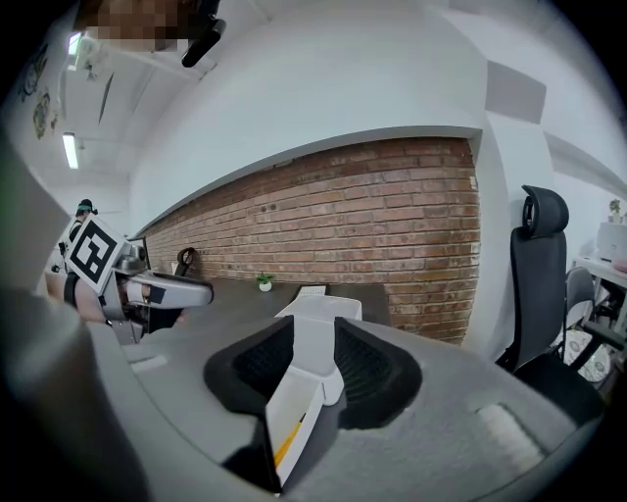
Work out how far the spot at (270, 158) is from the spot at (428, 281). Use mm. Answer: My estimate is 951 millimetres.
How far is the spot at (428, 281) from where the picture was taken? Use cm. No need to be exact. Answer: It's about 59 centimetres away.
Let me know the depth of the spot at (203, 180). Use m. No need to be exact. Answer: Around 0.80 metres.
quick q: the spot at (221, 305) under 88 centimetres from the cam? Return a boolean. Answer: true
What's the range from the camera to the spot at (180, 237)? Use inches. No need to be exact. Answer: 49 inches from the camera.
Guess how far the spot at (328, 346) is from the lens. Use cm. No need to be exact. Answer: About 25 centimetres from the camera.
